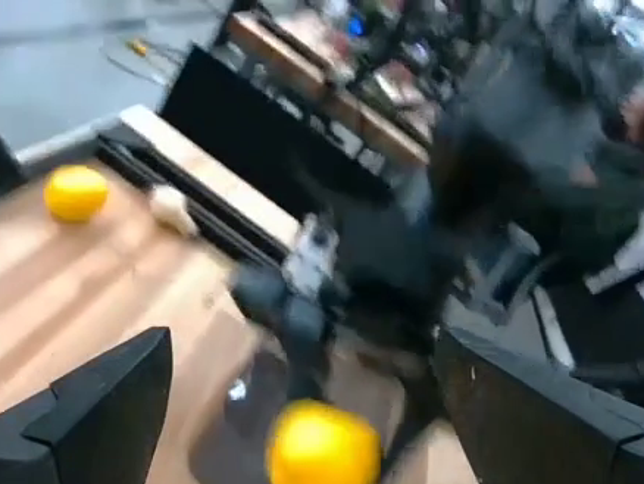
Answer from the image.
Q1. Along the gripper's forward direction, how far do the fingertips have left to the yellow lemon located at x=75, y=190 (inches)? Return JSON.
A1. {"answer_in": 15.1}

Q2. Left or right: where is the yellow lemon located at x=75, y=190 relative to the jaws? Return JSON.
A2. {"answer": "left"}

